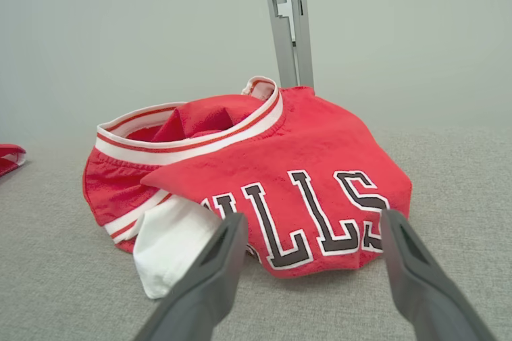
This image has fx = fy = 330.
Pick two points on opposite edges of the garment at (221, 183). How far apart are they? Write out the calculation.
Physical size ~ 23.3 cm
Opposite edges: (89, 202), (391, 161)
Size in the image = sqrt((391 - 89)**2 + (202 - 161)**2) = 305 px
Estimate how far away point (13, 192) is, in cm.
37.7
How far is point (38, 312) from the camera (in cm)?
23.0
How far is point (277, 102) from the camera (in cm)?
27.8
